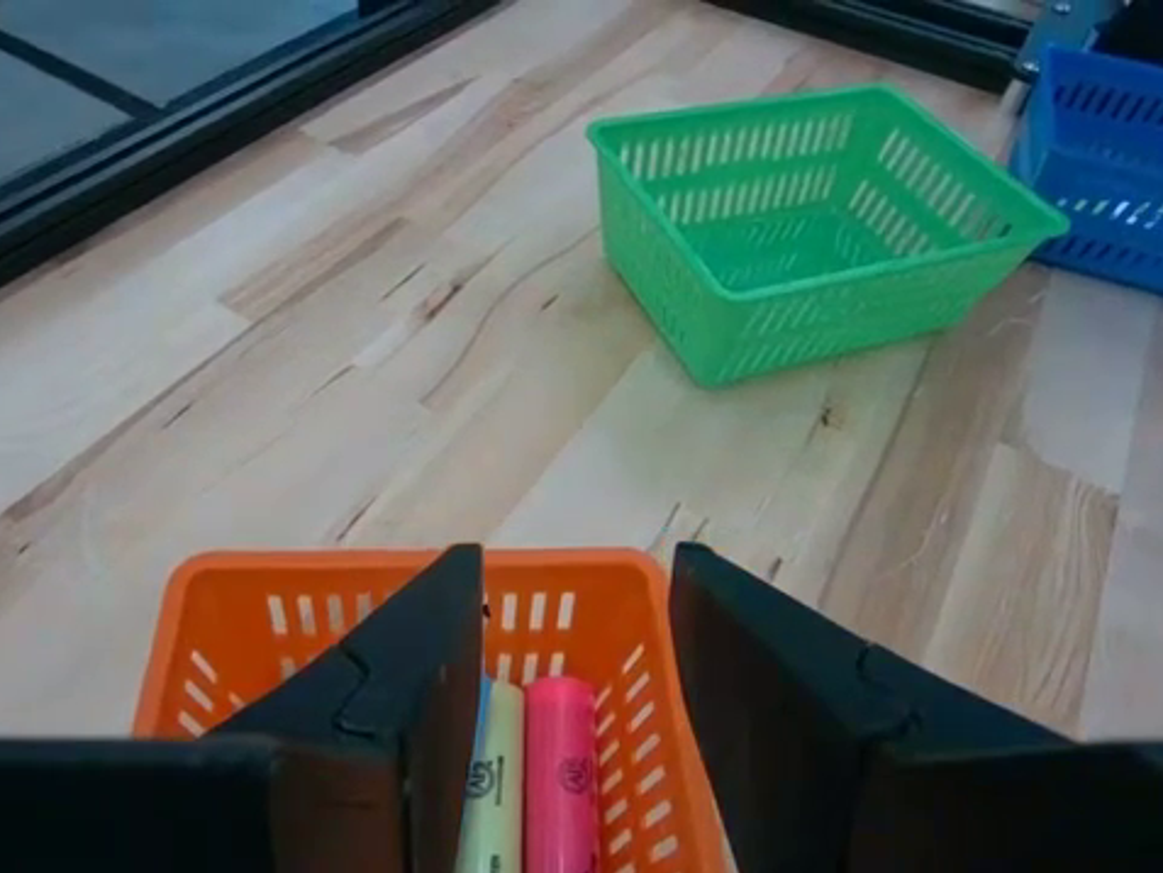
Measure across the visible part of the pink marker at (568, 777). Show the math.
Physical span ≈ 1.6 cm
Endpoints: (527, 777), (593, 777)
Apparent span = 593 − 527 = 66 px
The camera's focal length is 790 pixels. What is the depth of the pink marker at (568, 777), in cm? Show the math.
Depth = focal length × physical span / apparent span = 790 × 1.6 / 66 = 19.2 cm
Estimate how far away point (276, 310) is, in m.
0.316
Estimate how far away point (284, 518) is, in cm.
25.5
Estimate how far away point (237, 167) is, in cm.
37.8
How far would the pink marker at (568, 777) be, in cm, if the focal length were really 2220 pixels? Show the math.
Depth = focal length × physical span / apparent span = 2220 × 1.6 / 66 = 53.8 cm
